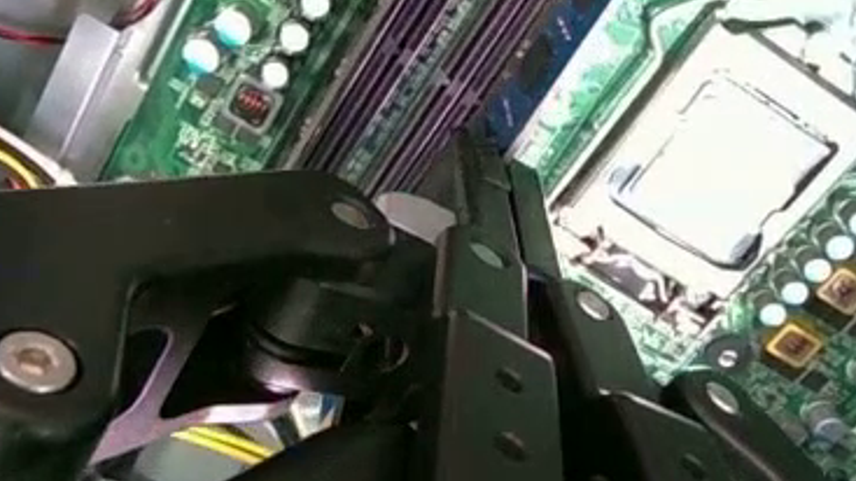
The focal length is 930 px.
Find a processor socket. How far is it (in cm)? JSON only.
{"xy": [731, 145], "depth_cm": 20.4}
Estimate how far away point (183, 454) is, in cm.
27.6
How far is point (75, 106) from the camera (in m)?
0.220
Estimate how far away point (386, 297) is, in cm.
11.2
